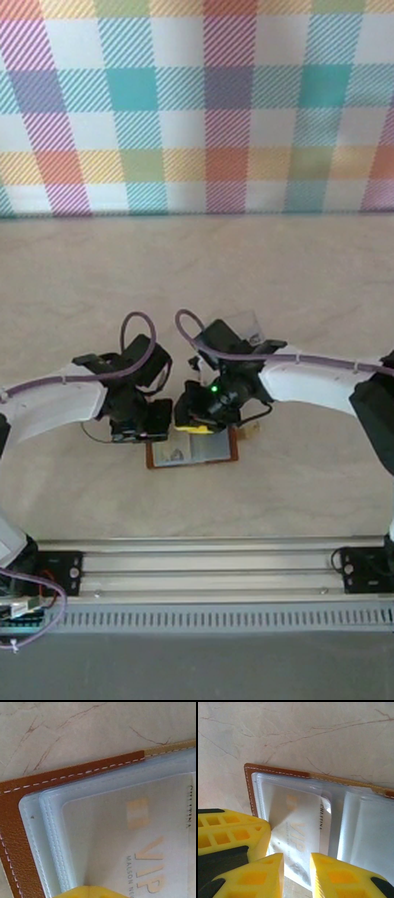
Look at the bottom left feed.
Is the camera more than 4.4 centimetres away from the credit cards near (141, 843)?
yes
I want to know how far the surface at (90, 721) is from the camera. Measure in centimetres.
8.3 centimetres
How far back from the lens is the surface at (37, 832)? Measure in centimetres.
8.5 centimetres
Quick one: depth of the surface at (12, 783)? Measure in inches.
3.2 inches
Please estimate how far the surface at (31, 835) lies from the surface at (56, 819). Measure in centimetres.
1.1 centimetres
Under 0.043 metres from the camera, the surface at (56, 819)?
no
